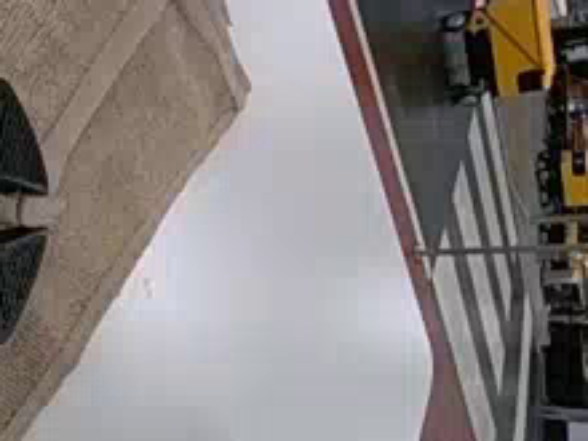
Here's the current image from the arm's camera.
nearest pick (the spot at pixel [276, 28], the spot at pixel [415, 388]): the spot at pixel [276, 28]
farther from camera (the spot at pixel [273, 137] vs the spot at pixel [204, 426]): the spot at pixel [273, 137]
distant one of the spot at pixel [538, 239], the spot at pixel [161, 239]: the spot at pixel [538, 239]
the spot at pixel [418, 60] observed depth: 4012 mm
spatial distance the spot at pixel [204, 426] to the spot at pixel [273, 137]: 204 mm
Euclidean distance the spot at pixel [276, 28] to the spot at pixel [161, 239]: 208 mm
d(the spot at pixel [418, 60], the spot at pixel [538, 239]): 4916 mm
